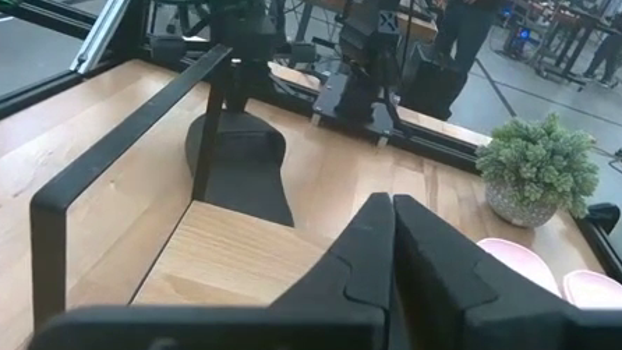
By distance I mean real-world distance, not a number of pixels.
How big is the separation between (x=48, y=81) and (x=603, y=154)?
12.377ft

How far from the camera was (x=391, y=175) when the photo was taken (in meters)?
0.613

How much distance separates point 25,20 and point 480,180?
2.519 feet

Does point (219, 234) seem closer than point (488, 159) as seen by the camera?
Yes

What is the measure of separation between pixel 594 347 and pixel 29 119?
576 mm

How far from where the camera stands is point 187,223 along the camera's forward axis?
0.360 m

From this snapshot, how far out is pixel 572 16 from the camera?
4.061 metres

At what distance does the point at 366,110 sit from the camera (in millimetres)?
687

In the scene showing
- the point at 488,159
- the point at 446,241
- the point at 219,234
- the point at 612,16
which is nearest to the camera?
the point at 446,241

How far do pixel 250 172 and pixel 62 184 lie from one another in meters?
0.321

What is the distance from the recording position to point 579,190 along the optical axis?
509 millimetres

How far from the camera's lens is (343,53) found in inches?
25.90

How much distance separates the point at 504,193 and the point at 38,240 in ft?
1.703

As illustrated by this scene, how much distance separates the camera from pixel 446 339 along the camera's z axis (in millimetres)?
64

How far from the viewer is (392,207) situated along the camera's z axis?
9.3cm

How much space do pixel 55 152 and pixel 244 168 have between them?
0.615 ft

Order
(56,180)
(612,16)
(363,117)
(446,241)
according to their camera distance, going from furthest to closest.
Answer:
1. (612,16)
2. (363,117)
3. (56,180)
4. (446,241)

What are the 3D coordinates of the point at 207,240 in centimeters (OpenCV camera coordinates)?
(-7.8, 4.9, 35.1)

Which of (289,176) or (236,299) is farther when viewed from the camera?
(289,176)

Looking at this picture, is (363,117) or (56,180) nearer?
(56,180)

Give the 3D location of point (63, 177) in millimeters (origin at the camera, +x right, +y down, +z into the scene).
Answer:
(-84, 1, 159)

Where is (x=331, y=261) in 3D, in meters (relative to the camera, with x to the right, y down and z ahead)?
(0.003, 0.014, 0.071)

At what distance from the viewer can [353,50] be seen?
0.641 metres
